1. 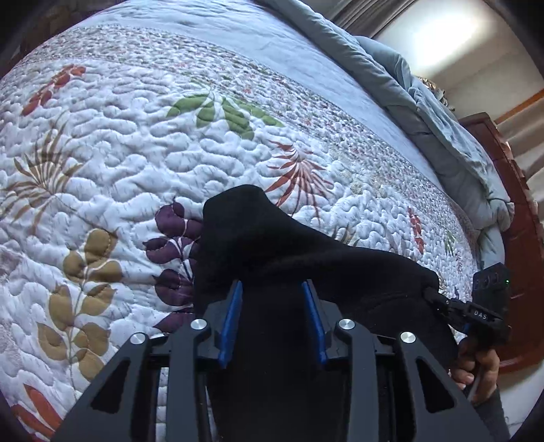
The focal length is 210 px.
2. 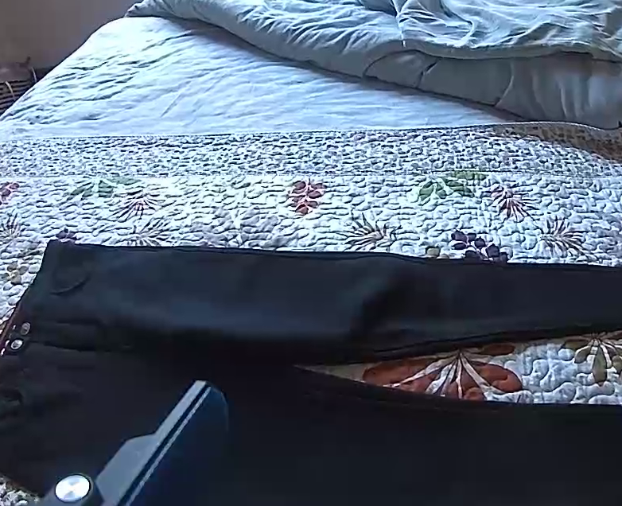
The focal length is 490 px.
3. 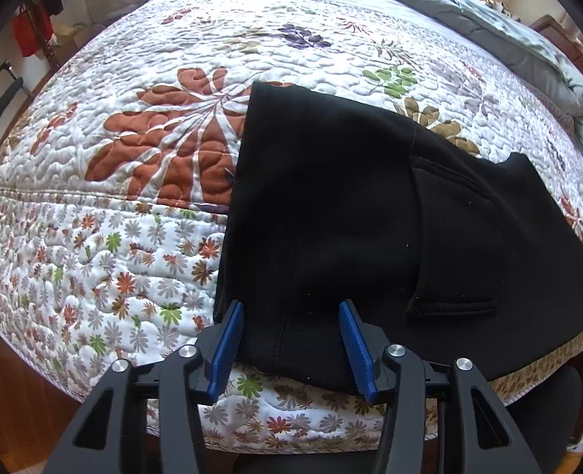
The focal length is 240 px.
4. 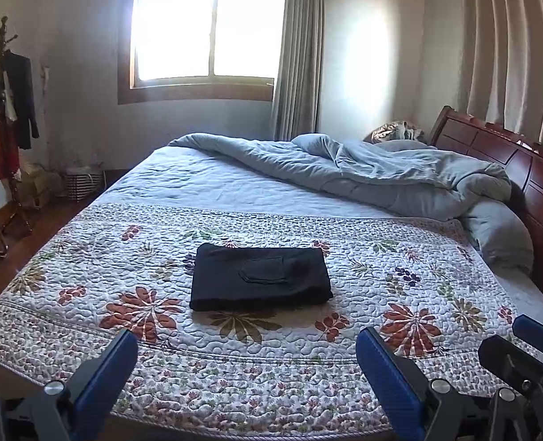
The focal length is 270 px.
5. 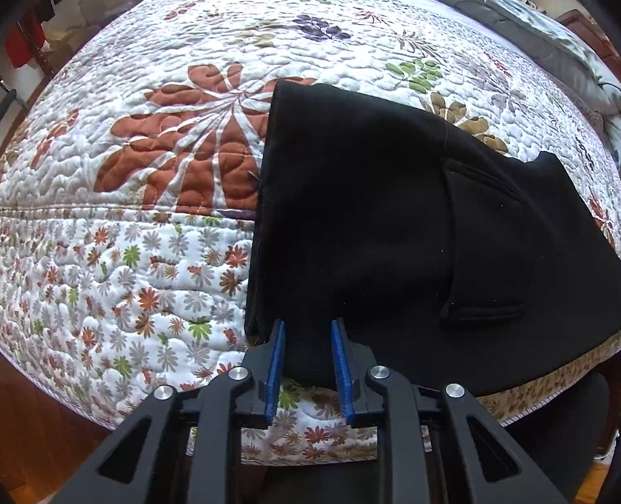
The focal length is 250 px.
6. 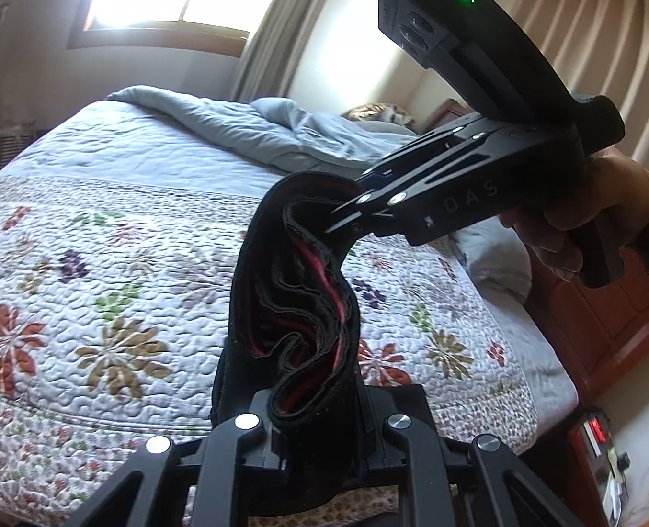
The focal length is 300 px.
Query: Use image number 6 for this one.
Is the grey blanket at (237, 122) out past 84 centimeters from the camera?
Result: yes
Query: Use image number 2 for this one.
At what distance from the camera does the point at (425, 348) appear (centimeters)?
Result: 51.5 centimeters
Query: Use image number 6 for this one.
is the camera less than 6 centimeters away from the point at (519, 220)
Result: no
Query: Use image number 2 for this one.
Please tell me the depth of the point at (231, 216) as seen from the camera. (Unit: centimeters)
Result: 73.1 centimeters
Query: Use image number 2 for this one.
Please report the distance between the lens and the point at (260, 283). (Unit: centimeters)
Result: 60.3 centimeters
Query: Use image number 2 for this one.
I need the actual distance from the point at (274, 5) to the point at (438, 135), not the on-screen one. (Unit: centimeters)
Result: 82.2 centimeters
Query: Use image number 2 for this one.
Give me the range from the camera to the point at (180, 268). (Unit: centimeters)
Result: 63.3 centimeters
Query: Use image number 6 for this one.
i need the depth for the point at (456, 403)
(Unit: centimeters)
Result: 48.4 centimeters
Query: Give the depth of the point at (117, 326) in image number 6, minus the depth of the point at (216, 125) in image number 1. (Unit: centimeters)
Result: 18.5 centimeters
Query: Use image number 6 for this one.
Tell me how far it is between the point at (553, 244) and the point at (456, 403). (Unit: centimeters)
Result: 47.3 centimeters
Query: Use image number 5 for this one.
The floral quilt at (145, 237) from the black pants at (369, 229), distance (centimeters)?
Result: 13.2 centimeters
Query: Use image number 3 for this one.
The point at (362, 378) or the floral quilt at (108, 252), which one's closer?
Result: the point at (362, 378)
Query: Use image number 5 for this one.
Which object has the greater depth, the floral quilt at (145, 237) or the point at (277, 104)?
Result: the floral quilt at (145, 237)
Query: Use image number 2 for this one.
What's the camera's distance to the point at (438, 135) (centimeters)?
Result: 89.0 centimeters
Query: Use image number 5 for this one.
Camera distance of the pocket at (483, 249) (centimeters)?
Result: 12.5 centimeters
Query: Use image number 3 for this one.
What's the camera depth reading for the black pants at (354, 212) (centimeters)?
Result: 11.7 centimeters
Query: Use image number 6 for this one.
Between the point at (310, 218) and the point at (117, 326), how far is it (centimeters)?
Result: 38.6 centimeters
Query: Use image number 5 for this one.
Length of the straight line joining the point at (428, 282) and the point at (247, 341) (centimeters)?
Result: 10.1 centimeters
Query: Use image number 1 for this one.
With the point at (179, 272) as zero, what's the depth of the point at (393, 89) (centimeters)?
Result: 42.3 centimeters
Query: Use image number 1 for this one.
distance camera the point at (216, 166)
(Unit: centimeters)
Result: 15.4 centimeters
